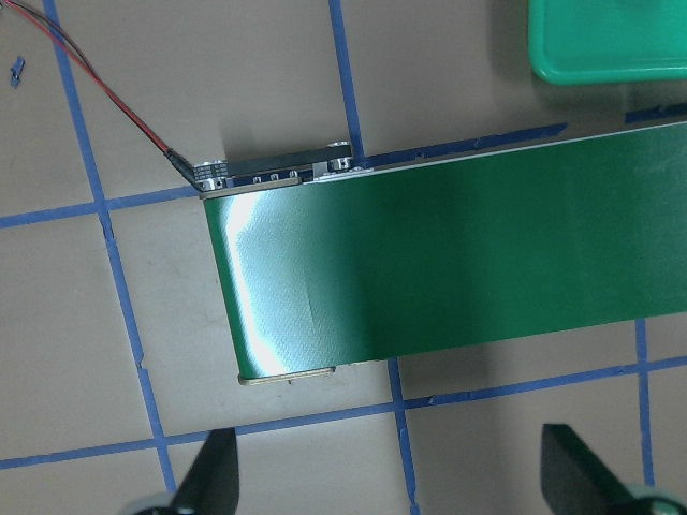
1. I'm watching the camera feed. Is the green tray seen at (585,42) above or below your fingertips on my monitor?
above
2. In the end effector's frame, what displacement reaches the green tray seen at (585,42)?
right by 0.191 m, then up by 0.213 m, then forward by 0.294 m
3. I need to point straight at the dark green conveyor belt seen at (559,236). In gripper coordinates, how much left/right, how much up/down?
right by 0.152 m, then up by 0.049 m
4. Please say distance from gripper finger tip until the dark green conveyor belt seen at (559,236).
0.284 m
